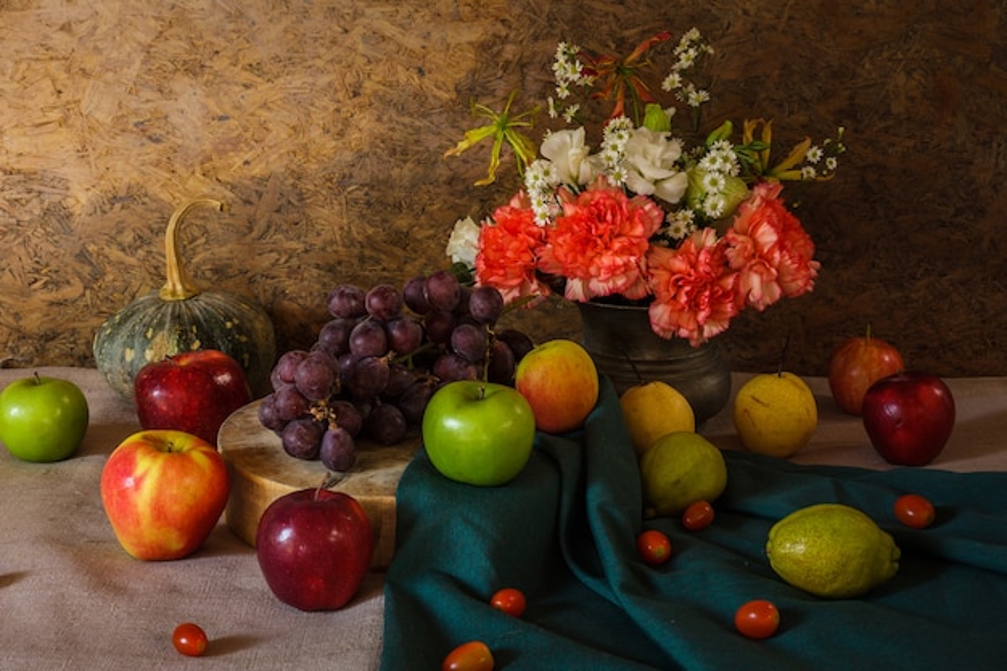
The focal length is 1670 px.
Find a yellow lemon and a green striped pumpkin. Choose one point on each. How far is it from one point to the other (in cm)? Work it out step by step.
Yellow lemon: at (832, 551), depth ~ 99.1 cm
Green striped pumpkin: at (184, 324), depth ~ 130.2 cm
Offset across the image ~ 46.6 cm
Depth offset = 130.2 - 99.1 = 31.1 cm
Distance = sqrt(offset across the image**2 + depth offset**2) = sqrt(46.6**2 + 31.1**2) = 56.0 cm
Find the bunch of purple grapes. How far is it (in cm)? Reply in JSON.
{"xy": [385, 364], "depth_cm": 109.8}
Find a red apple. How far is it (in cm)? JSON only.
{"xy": [163, 493], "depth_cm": 102.5}
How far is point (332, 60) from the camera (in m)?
1.35
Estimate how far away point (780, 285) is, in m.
1.18
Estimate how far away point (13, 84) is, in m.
1.35
